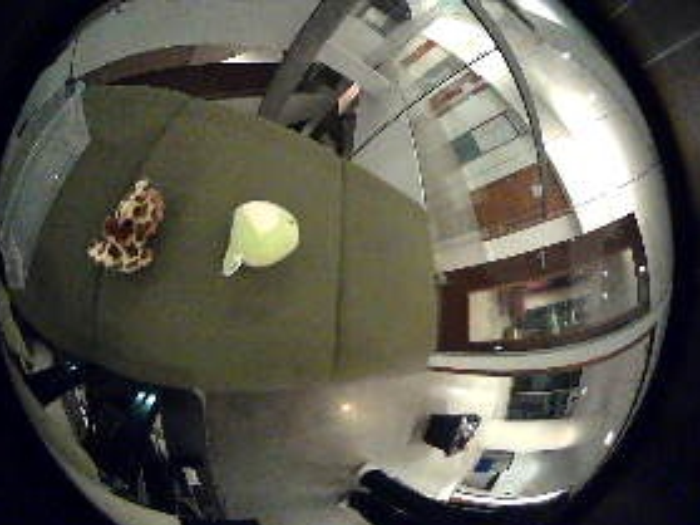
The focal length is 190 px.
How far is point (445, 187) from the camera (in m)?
2.44
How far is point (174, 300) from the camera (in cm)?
28.4
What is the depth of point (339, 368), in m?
0.45
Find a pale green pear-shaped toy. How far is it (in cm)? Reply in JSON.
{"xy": [264, 232], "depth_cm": 29.5}
